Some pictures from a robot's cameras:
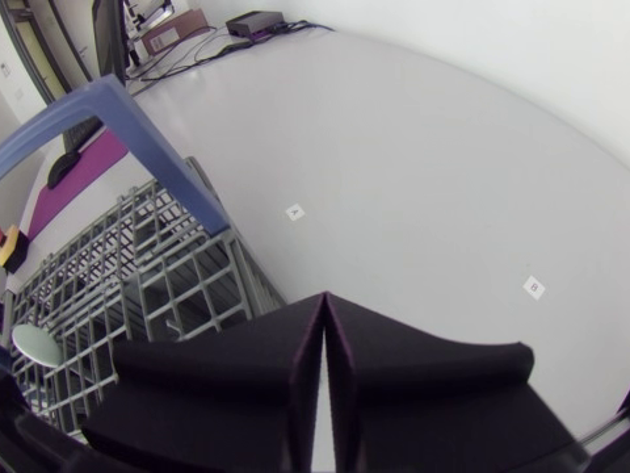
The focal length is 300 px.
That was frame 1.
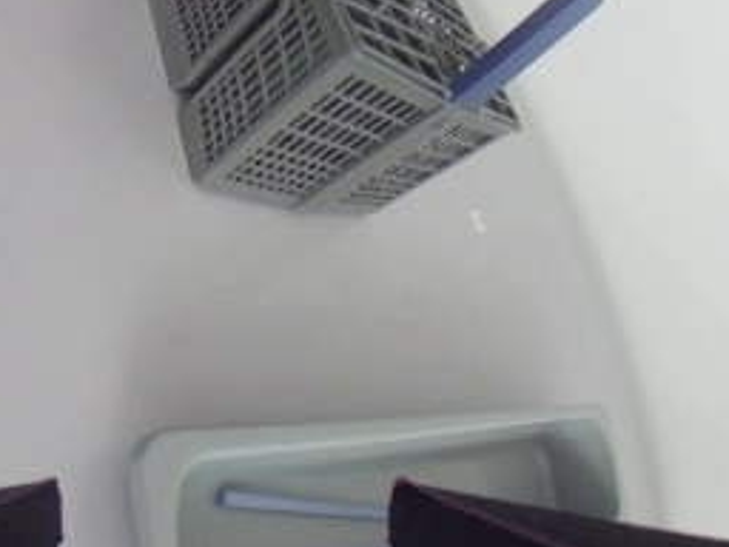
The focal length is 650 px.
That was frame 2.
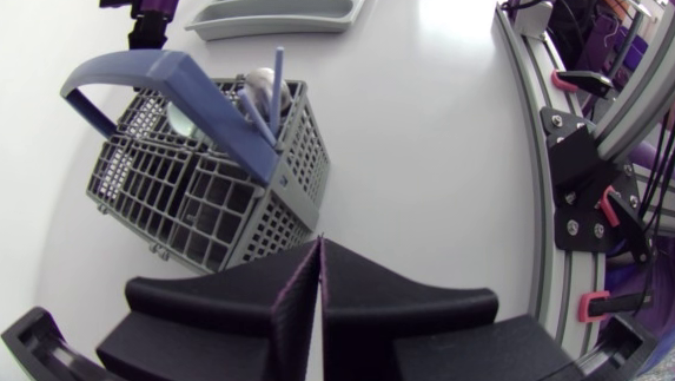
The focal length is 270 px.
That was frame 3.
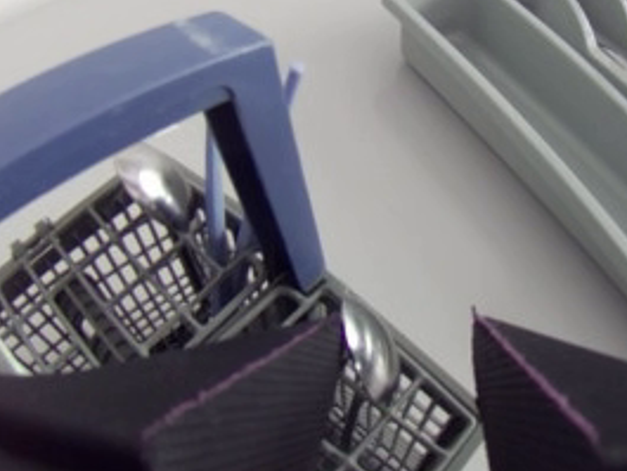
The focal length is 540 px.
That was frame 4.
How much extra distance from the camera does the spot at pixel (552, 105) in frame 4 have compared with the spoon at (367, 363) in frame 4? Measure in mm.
213

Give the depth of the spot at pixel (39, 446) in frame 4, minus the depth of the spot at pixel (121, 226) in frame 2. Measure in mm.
-229

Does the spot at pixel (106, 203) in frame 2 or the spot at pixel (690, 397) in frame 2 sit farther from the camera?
spot at pixel (690, 397) in frame 2

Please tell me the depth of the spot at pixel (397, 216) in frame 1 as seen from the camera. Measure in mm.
268

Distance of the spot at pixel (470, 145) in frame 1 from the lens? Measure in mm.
300

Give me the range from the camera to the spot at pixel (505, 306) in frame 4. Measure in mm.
279

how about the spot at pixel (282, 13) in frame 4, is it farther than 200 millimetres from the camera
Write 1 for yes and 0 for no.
1

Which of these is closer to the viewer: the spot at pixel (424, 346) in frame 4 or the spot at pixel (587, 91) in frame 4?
spot at pixel (424, 346) in frame 4

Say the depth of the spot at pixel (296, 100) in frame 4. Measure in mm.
379

